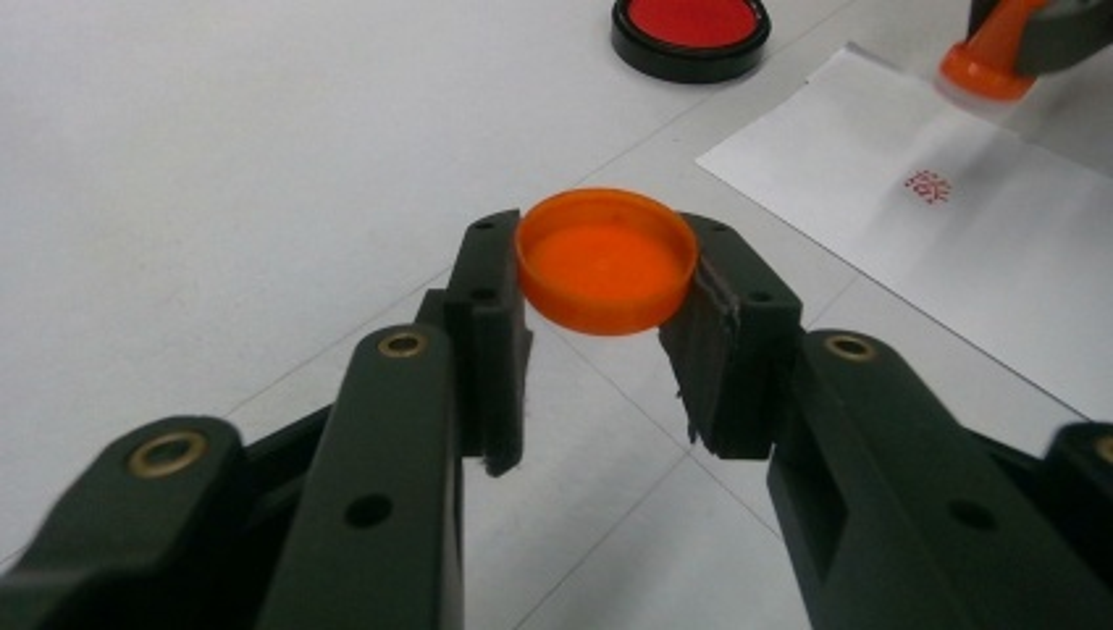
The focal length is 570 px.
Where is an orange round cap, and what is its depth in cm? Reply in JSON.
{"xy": [607, 250], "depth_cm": 8.3}
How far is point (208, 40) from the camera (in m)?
0.255
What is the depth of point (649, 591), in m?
0.132
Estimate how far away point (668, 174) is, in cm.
21.0
